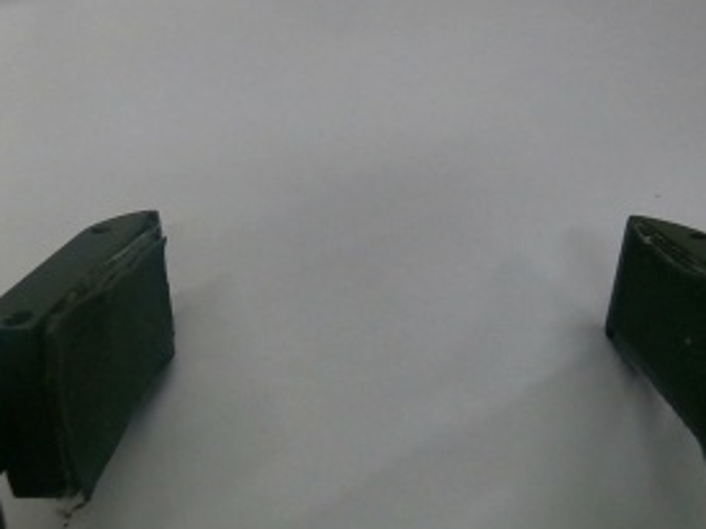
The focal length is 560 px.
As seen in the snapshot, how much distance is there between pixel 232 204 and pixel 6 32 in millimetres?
92

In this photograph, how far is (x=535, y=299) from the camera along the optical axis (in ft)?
0.365

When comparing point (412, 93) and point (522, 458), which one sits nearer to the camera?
point (522, 458)

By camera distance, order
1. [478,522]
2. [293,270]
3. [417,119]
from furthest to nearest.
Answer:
[417,119]
[293,270]
[478,522]

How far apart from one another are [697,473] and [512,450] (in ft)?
0.103

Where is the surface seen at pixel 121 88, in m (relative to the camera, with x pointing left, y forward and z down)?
(0.059, 0.142, -0.045)

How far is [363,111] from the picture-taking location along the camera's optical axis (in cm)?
13.9

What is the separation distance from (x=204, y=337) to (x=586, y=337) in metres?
0.073

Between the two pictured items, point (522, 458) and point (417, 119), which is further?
point (417, 119)

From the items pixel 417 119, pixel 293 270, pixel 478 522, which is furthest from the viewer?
pixel 417 119

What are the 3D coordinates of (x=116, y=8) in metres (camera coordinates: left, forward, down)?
(0.068, 0.160, -0.074)

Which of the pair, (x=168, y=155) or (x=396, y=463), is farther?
(x=168, y=155)

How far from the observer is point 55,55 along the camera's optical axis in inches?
5.84

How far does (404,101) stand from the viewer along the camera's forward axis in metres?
0.141

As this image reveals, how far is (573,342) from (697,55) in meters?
0.103

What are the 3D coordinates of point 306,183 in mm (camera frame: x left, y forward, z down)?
(10, 126, -18)

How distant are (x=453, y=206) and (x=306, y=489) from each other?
0.217 ft

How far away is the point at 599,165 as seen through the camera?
0.131 metres

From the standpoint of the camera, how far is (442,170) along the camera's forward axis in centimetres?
12.9

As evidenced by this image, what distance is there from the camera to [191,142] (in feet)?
0.434

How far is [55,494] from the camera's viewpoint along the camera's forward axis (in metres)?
0.067

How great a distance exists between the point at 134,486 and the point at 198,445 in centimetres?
1.2

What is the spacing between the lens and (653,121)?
140 mm
